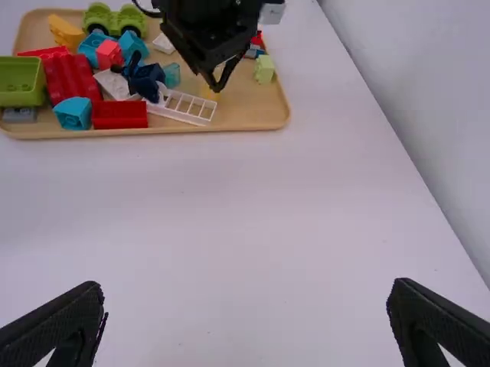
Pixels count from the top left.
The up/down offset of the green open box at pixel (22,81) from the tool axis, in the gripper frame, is 30 millimeters up.
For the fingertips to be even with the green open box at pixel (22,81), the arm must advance 315 millimeters.
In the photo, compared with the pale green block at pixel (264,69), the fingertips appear lower.
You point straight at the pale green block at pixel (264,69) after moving 26 millimeters right and 35 millimeters up.
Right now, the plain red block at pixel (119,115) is 338 millimeters from the gripper tips.
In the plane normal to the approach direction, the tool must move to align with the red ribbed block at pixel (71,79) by 226 millimeters left and 31 millimeters up.
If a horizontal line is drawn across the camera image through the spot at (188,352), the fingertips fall above it.
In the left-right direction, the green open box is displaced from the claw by 278 millimeters left.
